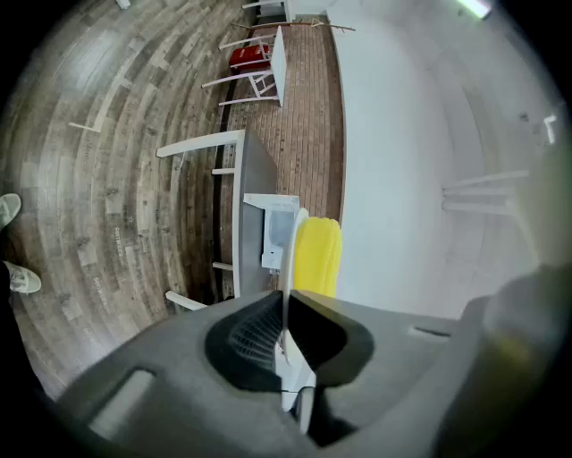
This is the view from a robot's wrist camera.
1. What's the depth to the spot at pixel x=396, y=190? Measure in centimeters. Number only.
111
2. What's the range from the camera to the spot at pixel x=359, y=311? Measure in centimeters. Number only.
7
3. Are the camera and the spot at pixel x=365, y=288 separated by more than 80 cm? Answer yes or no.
yes
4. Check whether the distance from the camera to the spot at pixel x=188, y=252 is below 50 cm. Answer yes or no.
no
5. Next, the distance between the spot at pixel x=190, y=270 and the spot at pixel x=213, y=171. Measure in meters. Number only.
1.08
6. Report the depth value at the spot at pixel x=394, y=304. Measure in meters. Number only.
1.28
